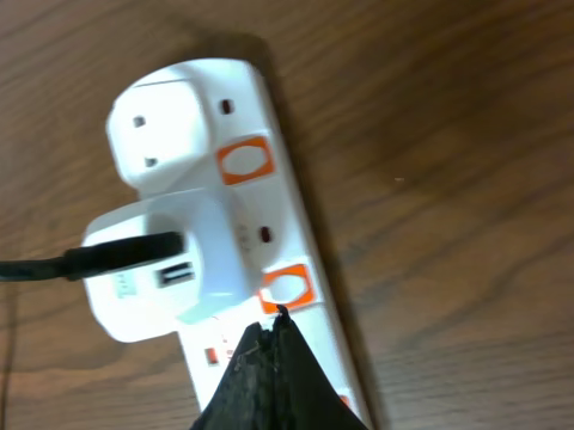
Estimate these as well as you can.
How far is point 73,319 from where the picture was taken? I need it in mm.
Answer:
213 millimetres.
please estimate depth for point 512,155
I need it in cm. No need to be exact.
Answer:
15 centimetres.
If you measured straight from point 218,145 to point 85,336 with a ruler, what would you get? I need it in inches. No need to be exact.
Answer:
6 inches.
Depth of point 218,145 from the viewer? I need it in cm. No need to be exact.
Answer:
16 centimetres.
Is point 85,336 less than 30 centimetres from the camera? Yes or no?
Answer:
Yes.
